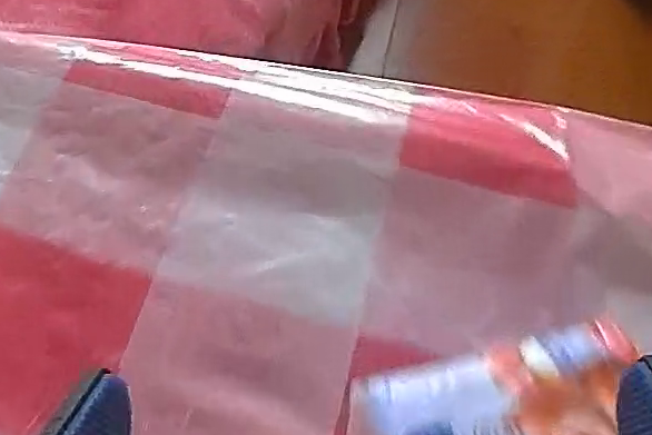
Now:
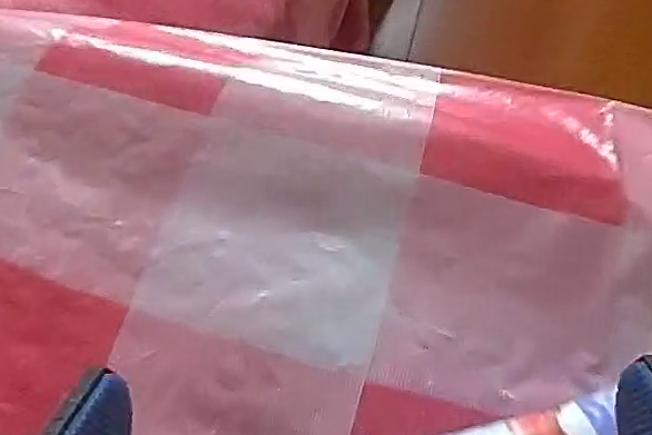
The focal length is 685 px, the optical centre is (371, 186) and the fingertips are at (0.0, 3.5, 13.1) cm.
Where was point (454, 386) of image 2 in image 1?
[434, 335]
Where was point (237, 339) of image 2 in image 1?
[247, 302]
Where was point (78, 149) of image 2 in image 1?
[103, 147]
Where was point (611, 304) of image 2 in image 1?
[567, 273]
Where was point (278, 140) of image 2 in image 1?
[279, 139]
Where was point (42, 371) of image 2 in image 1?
[77, 332]
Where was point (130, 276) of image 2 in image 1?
[154, 251]
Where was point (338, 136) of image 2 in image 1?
[330, 136]
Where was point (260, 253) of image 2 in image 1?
[264, 232]
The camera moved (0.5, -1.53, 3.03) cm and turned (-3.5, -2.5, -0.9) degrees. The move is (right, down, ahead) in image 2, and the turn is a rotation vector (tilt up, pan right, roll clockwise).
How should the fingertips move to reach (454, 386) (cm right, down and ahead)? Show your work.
Match in image 1: (434, 335)
Lens distortion: small
Corrected for the turn = (434, 335) rotated by (3.5, 2.5, 0.9) degrees = (461, 294)
Parallax in y = 294 - 386 = -92 px
Pixels from centre = 294 - 186 = 108 px
Depth = (focal length * move down - pixels from centre * move ahead) / parallax = (685 * (-1.53) - 108 * 3.03) / (-92) = (-1048.05 - 327.24) / (-92) = -1375.29 / (-92) = 14.9 cm
Right of the camera = (x - centre x) * depth / focal length = (454 - 371) * 14.9 / 685 = 1.8 cm
Down from the camera = (y - centre y) * depth / focal length = (386 - 186) * 14.9 / 685 = 4.4 cm
From the fingertips = (right, down, depth) - fingertips = (1.8, 4.4, 14.9) - (0.0, 3.5, 13.1) = (1.8, 0.9, 1.8) cm
Is that point where the fingertips would close? no
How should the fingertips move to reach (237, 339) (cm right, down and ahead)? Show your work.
Match in image 1: (247, 302)
Lens distortion: small
Corrected for the turn = (247, 302) rotated by (3.5, 2.5, 0.9) degrees = (277, 257)
Parallax in y = 257 - 339 = -82 px
Pixels from centre = 257 - 186 = 71 px
Depth = (focal length * move down - pixels from centre * move ahead) / parallax = (685 * (-1.53) - 71 * 3.03) / (-82) = (-1048.05 - 215.13) / (-82) = -1263.18 / (-82) = 15.4 cm
Right of the camera ~ -3.1 cm
Down from the camera ~ 3.6 cm
From the fingertips = (right, down, depth) - fingertips = (-3.1, 3.6, 15.4) - (0.0, 3.5, 13.1) = (-3.1, 0.1, 2.3) cm
Is that point where the fingertips would close? no
